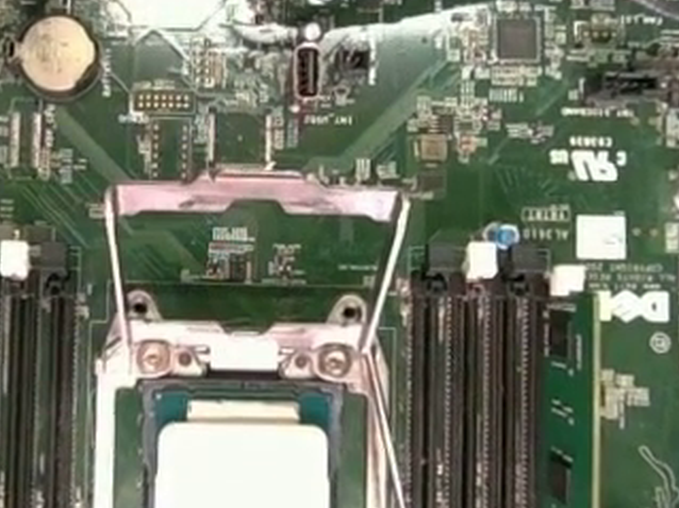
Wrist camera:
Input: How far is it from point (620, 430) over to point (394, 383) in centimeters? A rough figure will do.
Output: about 6 centimeters
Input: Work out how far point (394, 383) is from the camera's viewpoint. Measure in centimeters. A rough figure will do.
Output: about 23 centimeters
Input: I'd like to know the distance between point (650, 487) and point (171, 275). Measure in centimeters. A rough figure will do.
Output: about 14 centimeters
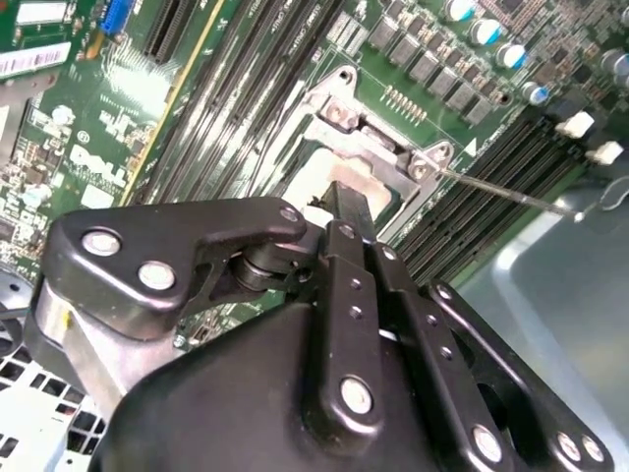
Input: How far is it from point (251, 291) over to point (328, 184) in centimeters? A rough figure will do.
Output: about 8 centimeters
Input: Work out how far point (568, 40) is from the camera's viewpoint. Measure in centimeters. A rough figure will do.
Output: about 15 centimeters
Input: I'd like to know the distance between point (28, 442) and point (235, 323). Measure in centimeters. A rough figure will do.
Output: about 13 centimeters
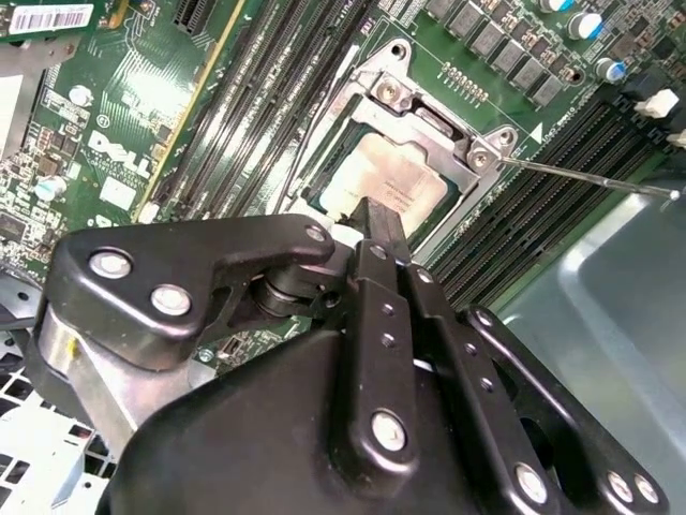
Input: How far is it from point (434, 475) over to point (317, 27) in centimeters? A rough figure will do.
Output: about 15 centimeters
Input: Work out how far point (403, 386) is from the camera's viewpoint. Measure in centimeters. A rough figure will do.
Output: about 7 centimeters
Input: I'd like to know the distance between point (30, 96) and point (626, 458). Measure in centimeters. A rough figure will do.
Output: about 22 centimeters
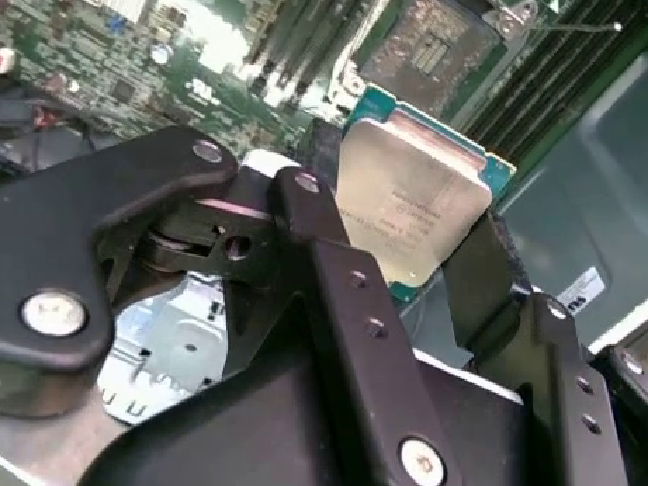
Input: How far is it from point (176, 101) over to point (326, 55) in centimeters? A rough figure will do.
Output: about 9 centimeters
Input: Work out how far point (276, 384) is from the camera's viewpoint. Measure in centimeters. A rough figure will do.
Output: about 7 centimeters
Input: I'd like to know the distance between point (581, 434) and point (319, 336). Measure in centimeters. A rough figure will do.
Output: about 4 centimeters
